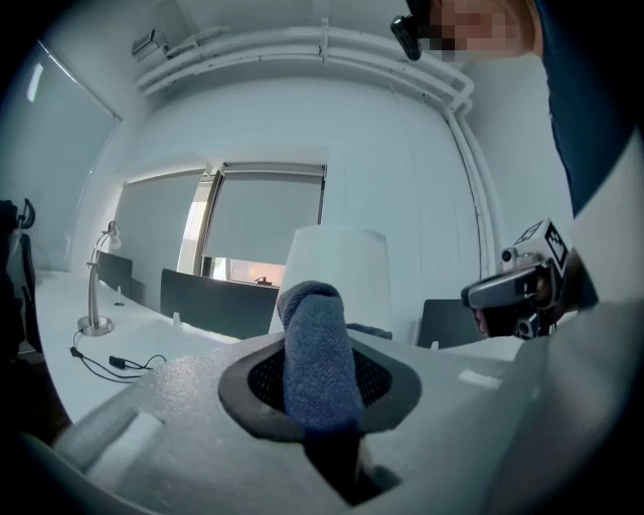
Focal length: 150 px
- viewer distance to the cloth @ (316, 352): 6.3 centimeters
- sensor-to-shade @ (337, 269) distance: 13.4 centimeters
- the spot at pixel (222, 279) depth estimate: 116.2 centimeters
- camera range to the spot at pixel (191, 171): 85.9 centimeters
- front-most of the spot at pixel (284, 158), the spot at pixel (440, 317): the spot at pixel (440, 317)
